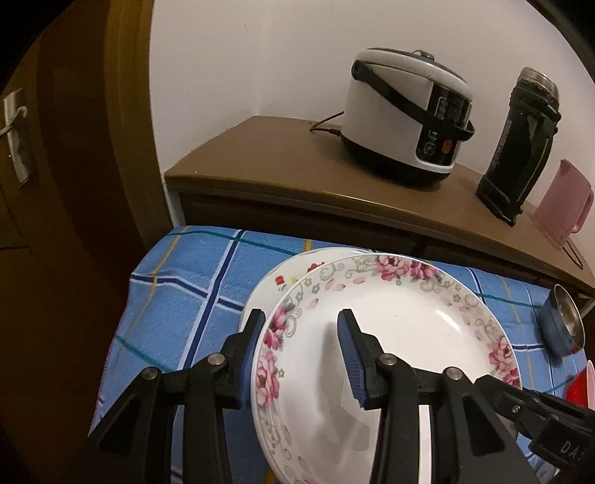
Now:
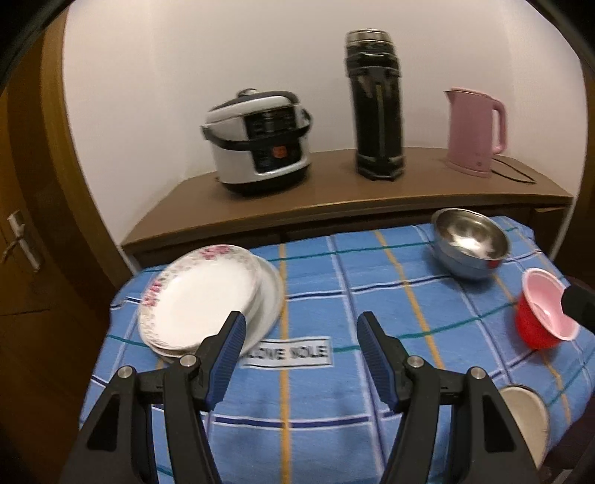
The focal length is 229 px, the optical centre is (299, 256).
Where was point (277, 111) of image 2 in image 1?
[459, 98]
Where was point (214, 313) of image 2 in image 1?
hidden
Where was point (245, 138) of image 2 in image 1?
[425, 108]
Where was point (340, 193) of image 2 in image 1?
[481, 222]
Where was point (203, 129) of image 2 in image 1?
[357, 64]
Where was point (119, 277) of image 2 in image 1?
[152, 223]
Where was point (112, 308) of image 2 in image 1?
[131, 279]
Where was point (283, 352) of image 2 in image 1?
hidden
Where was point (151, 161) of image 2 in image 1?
[233, 76]
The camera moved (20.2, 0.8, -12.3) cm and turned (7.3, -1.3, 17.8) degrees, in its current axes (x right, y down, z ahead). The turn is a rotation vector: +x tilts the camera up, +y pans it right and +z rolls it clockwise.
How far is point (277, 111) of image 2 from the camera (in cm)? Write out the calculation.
Match in image 1: (459, 98)
Lens distortion: too large to triangulate
Depth by eye ≈ 35.7 cm
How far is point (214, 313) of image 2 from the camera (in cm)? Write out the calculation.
Match in image 1: hidden, so can't triangulate
Depth by eye ≈ 28.1 cm
